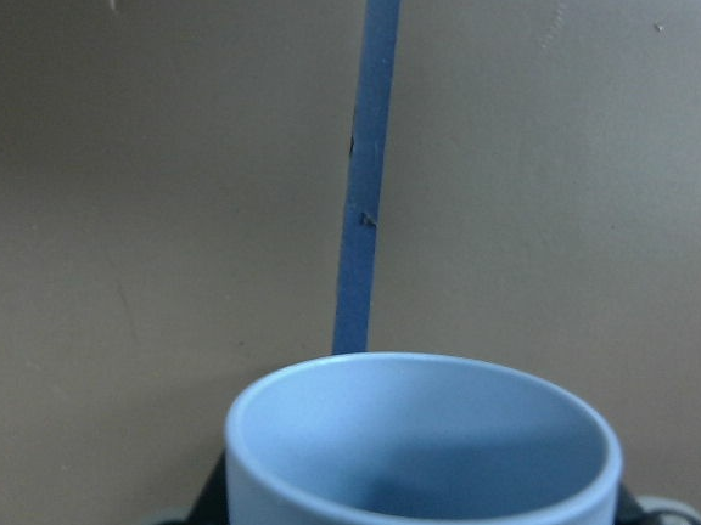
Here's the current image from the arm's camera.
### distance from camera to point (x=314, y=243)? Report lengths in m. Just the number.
0.16

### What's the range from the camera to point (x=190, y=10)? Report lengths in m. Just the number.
0.16

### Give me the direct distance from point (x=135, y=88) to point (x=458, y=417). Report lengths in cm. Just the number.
12

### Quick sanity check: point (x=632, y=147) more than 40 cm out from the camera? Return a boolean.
False

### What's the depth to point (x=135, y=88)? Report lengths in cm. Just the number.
15

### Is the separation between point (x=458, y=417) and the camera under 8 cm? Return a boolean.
False

